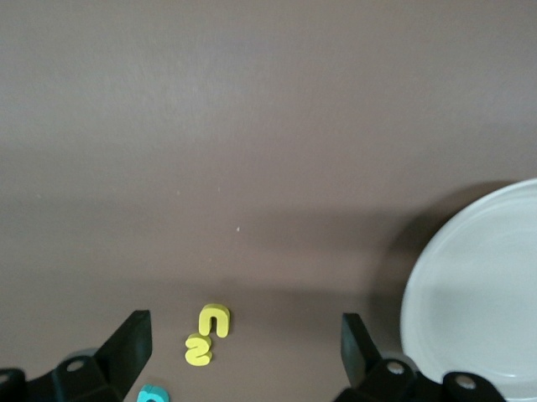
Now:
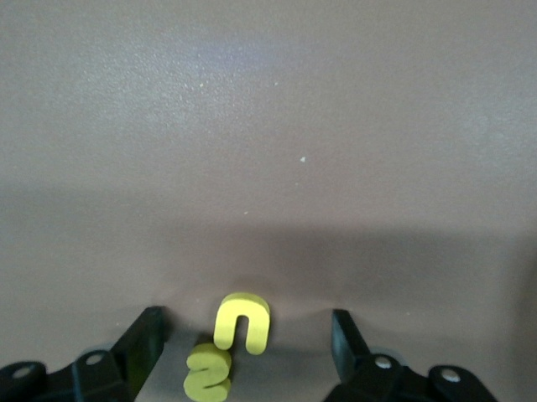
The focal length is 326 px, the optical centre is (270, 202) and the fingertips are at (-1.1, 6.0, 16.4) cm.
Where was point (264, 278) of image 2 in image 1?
[224, 295]
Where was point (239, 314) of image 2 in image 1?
[211, 316]
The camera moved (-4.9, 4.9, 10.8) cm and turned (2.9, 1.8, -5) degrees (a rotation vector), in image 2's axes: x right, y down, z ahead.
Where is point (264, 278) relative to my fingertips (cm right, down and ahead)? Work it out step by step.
Match in image 1: (224, 295)
Lens distortion: small
With the camera's turn undone = (224, 295) rotated by (-2.9, -1.8, 5) degrees = (204, 309)
Shift in x = 204 - 264 = -60 px
Pixels from centre = 204 - 270 = -66 px
Depth = (focal length * move right - pixels from centre * move ahead) / shift = (326 * (-4.9) - (-66) * 10.8) / (-60) = (-1597.4 - (-712.8)) / (-60) = -884.6 / (-60) = 14.7 cm
Right of the camera = (x - centre x) * depth / focal length = (264 - 270) * 14.7 / 326 = -0.3 cm
Down from the camera = (y - centre y) * depth / focal length = (278 - 202) * 14.7 / 326 = 3.4 cm
From the fingertips = (right, down, depth) - fingertips = (-0.3, 3.4, 14.7) - (-1.1, 6.0, 16.4) = (0.8, -2.6, -1.7) cm
Between the fingers? no
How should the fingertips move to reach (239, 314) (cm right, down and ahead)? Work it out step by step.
Match in image 1: (211, 316)
Lens distortion: small
With the camera's turn undone = (211, 316) rotated by (-2.9, -1.8, 5) degrees = (188, 329)
Shift in x = 188 - 239 = -51 px
Pixels from centre = 188 - 270 = -82 px
Depth = (focal length * move right - pixels from centre * move ahead) / shift = (326 * (-4.9) - (-82) * 10.8) / (-51) = (-1597.4 - (-885.6)) / (-51) = -711.8 / (-51) = 14.0 cm
Right of the camera = (x - centre x) * depth / focal length = (239 - 270) * 14.0 / 326 = -1.3 cm
Down from the camera = (y - centre y) * depth / focal length = (314 - 202) * 14.0 / 326 = 4.8 cm
From the fingertips = (right, down, depth) - fingertips = (-1.3, 4.8, 14.0) - (-1.1, 6.0, 16.4) = (-0.2, -1.2, -2.4) cm
Between the fingers? maybe
